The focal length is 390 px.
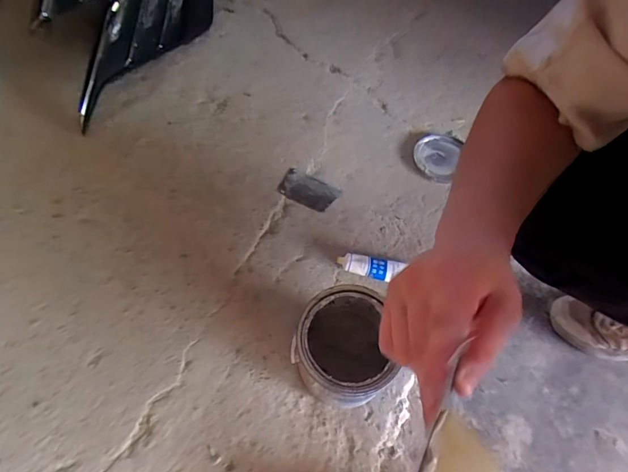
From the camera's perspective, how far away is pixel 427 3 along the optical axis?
123.2 cm

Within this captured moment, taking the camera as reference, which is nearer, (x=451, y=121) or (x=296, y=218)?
(x=296, y=218)

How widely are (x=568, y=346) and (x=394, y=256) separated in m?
0.346

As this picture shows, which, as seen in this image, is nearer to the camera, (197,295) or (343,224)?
(197,295)

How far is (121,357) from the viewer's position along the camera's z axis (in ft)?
2.218

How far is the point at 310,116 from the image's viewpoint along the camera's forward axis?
3.022ft

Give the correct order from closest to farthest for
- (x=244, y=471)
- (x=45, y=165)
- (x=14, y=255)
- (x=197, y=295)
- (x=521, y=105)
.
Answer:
(x=521, y=105), (x=244, y=471), (x=197, y=295), (x=14, y=255), (x=45, y=165)

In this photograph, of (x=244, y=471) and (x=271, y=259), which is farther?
(x=271, y=259)

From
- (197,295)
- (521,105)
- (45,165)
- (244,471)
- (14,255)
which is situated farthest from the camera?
(45,165)

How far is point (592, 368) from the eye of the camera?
67.9 centimetres

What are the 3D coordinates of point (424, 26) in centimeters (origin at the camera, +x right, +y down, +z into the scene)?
(36.6, -69.0, 128.0)

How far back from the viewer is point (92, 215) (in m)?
0.791

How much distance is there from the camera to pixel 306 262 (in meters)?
0.759

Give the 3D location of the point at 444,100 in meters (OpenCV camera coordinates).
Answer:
(0.314, -0.324, 0.930)

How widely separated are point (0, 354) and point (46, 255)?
0.194m

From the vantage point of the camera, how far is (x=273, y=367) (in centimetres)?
67.3

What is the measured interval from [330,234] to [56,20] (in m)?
0.762

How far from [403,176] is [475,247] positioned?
62.4cm

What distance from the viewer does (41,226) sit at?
80.1 cm

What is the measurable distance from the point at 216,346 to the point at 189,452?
0.164m

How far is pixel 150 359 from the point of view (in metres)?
0.671

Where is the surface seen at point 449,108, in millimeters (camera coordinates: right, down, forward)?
(327, -308, 937)

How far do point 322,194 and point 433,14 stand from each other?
0.843m
